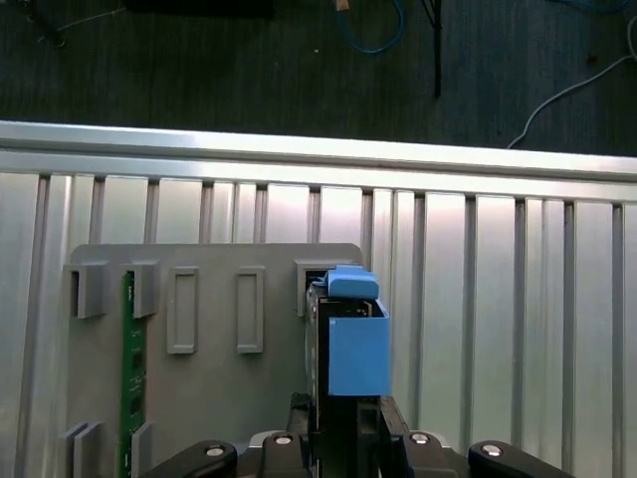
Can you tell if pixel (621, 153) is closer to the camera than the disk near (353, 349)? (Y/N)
N
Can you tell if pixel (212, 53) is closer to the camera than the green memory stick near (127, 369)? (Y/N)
N
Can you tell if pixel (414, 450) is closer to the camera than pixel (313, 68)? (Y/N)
Y
